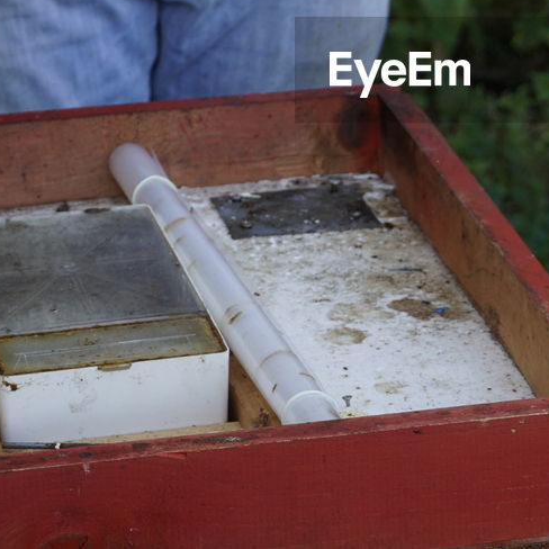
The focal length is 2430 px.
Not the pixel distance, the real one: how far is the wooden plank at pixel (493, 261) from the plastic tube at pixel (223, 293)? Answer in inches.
Looks like 6.5in.
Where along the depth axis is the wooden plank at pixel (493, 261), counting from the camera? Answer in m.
I'd estimate 1.492m.
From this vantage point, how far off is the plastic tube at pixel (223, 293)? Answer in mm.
Maybe 1468mm.
